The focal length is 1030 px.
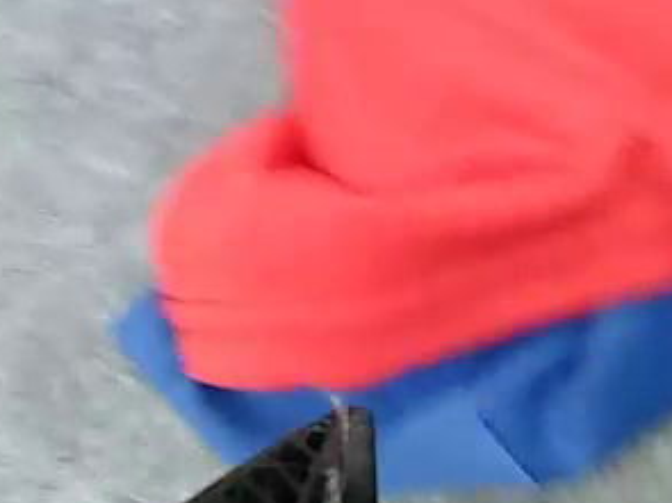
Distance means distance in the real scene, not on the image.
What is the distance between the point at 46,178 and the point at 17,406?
0.173 ft

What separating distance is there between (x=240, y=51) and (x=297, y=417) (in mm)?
83

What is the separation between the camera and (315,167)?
0.200 meters

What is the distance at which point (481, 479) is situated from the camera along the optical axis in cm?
20.6

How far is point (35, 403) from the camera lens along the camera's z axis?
0.243 m

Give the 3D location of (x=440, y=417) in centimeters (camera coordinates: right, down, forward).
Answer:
(2.0, 3.2, 20.0)

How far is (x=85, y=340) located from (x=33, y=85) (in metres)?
0.058

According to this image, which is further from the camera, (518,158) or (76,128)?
(76,128)

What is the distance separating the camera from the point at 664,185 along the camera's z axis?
182 millimetres

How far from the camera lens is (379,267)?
0.188m

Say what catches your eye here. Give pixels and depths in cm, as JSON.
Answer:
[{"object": "red shirt", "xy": [670, 35], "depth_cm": 18.0}, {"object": "blue shirt", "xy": [623, 383], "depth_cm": 20.1}]

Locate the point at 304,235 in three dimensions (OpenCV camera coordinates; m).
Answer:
(-0.006, -0.003, 0.191)

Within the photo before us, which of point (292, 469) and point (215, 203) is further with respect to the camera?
point (215, 203)

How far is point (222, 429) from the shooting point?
0.232m

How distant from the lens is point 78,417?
0.243 m

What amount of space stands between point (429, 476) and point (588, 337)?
4.3 centimetres

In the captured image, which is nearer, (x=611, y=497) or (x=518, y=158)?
(x=518, y=158)

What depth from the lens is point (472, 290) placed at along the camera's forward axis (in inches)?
7.48
